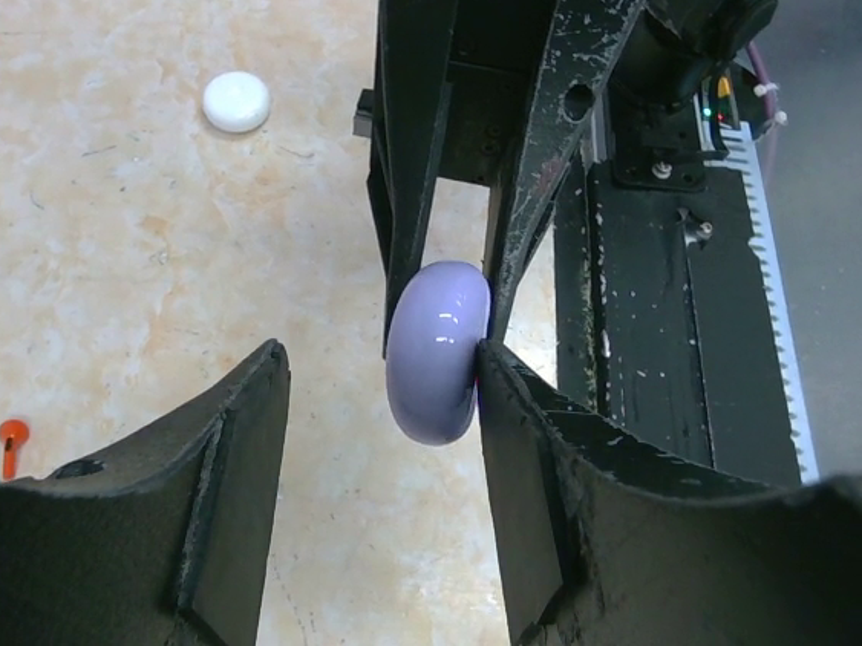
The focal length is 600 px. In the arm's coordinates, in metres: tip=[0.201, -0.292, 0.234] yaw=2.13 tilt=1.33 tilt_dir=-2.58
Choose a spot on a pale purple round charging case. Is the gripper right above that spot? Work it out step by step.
Pale purple round charging case: pixel (438, 328)
Spot straight below the gripper: (389, 479)
Offset right in the picture ~ 0.013 m
Offset up in the picture ~ 0.005 m
Picture right, in the arm's axes = (cos(yaw), sin(yaw)) = (cos(2.13), sin(2.13)) = (-0.531, 0.848)
Picture up, in the arm's axes = (-sin(yaw), cos(yaw)) = (-0.848, -0.531)
Move = offset right * picture right + offset up * picture up = 0.013 * (-0.531, 0.848) + 0.005 * (-0.848, -0.531) = (-0.011, 0.008) m
New position = tip + move = (0.201, -0.292) + (-0.011, 0.008) = (0.190, -0.284) m
Distance to move = sqrt((-0.011)**2 + 0.008**2) = 0.014 m
Lined up (within 0.02 m)? 0.014 < 0.02, so yes
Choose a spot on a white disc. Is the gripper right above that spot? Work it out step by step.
White disc: pixel (238, 95)
Spot straight below the gripper: (389, 479)
Offset right in the picture ~ -0.108 m
Offset up in the picture ~ 0.260 m
Picture right, in the arm's axes = (cos(yaw), sin(yaw)) = (cos(2.13), sin(2.13)) = (-0.531, 0.848)
Picture up, in the arm's axes = (-sin(yaw), cos(yaw)) = (-0.848, -0.531)
Move = offset right * picture right + offset up * picture up = -0.108 * (-0.531, 0.848) + 0.260 * (-0.848, -0.531) = (-0.163, -0.230) m
New position = tip + move = (0.201, -0.292) + (-0.163, -0.230) = (0.038, -0.522) m
Distance to move = sqrt((-0.163)**2 + (-0.230)**2) = 0.282 m
Lined up (within 0.02 m)? 0.282 >= 0.02, so no
